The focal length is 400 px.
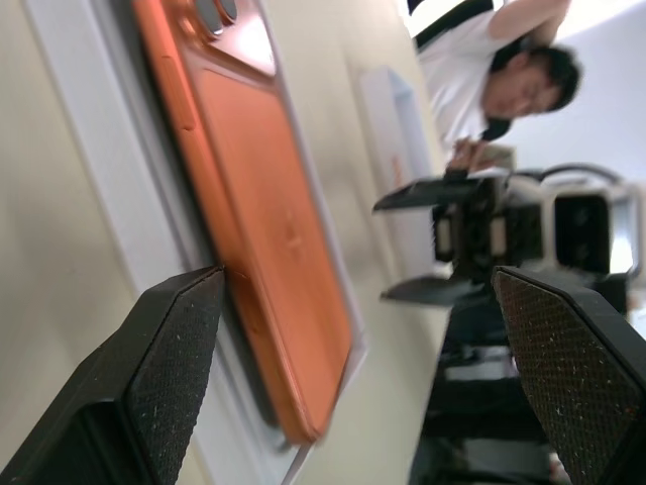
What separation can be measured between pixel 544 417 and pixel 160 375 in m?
0.075

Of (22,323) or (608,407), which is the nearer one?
(608,407)

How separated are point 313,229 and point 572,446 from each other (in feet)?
0.438

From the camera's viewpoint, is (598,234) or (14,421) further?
(598,234)

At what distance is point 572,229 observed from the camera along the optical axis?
212mm

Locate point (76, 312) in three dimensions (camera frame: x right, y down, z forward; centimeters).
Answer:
(-6.2, 1.8, 9.9)

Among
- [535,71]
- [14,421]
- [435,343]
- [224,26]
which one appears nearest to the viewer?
[14,421]

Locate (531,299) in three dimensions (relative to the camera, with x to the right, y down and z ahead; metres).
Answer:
(0.045, 0.012, 0.085)

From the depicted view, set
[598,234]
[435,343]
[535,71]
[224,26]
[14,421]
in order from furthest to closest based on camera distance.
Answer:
[535,71] > [435,343] > [598,234] > [224,26] > [14,421]

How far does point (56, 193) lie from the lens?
101mm

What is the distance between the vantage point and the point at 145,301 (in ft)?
0.238

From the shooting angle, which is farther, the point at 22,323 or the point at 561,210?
the point at 561,210

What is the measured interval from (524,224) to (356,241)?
0.105 meters

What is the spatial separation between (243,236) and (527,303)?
73mm

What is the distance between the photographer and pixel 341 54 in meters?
0.335

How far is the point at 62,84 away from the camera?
4.21 inches

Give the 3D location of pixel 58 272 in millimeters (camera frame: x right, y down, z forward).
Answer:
(-66, 7, 97)

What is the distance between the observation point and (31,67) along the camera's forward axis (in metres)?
0.102

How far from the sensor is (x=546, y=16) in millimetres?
919

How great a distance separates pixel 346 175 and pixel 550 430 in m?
0.227

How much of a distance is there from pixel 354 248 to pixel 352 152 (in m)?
0.082

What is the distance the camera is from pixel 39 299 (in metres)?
0.093

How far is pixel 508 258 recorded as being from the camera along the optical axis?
227 mm
